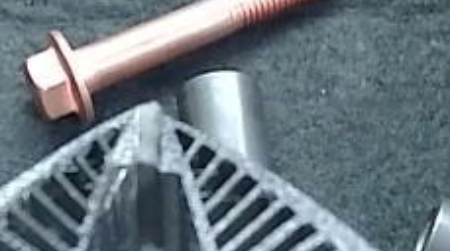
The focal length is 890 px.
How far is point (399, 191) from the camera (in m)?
0.182
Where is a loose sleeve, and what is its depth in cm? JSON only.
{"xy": [228, 110], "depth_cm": 17.8}
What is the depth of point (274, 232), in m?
0.104
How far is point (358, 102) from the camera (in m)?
0.190
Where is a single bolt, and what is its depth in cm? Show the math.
Pixel: (181, 36)
Edges: (29, 87), (290, 11)
Size in pixels = sqrt((290 - 29)^2 + (87 - 11)^2) = 272 px
Actual size ≈ 5.9 cm
Depth = focal length * actual size / size in pixels = 890 * 5.9 / 272 = 19.3 cm
